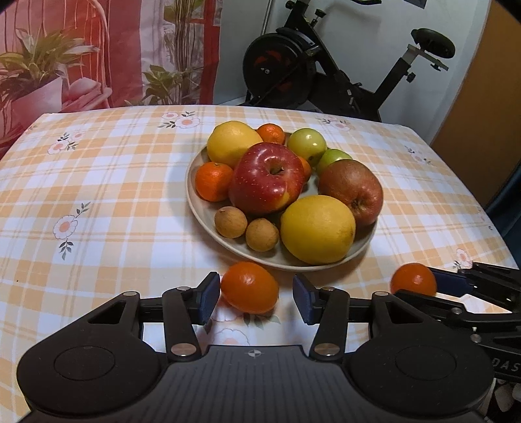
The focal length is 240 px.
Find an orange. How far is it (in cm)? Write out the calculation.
Position in the image: (248, 287)
Edge pixels: (225, 273), (275, 303)
Size in pixels = sqrt((275 - 225)^2 + (303 - 273)^2) = 58 px
Actual size ≈ 4.1 cm
Depth = focal length * actual size / size in pixels = 240 * 4.1 / 58 = 17.0 cm
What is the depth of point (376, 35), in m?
0.907
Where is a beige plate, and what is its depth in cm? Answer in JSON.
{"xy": [199, 210], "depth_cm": 21.0}
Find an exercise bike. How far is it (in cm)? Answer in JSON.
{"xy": [281, 75], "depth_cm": 114.2}
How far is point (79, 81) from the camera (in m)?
0.407
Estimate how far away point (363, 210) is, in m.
0.197
